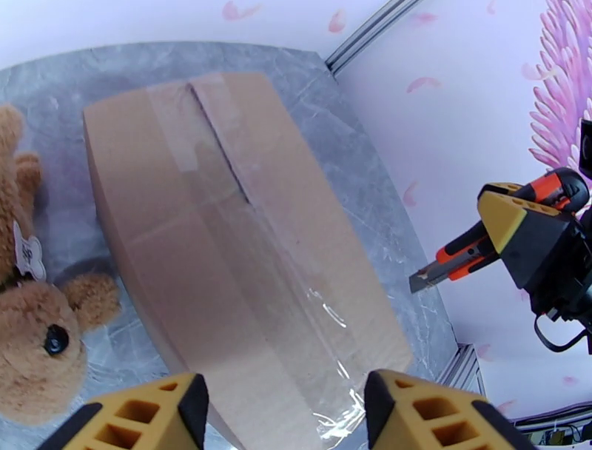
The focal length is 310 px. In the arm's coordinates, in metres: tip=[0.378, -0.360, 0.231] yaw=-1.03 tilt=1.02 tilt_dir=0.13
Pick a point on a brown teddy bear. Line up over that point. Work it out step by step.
Brown teddy bear: pixel (44, 347)
Going straight down, the gripper lands at: (228, 374)
Offset right in the image: about -0.099 m
Offset up in the image: about -0.004 m
Image right, in the arm's axes = (cos(yaw), sin(yaw)) = (cos(-1.03), sin(-1.03)) = (0.515, -0.857)
Image up, in the arm's axes = (-sin(yaw), cos(yaw)) = (0.857, 0.515)
Move = offset right * image right + offset up * image up = -0.099 * (0.515, -0.857) + (-0.004) * (0.857, 0.515) = (-0.054, 0.083) m
Goal = tip + move = (0.378, -0.360) + (-0.054, 0.083) = (0.324, -0.277) m
Distance to move = sqrt((-0.054)^2 + 0.083^2) = 0.099 m
Lined up before the move (within 0.02 m)? 0.099 >= 0.02, so no
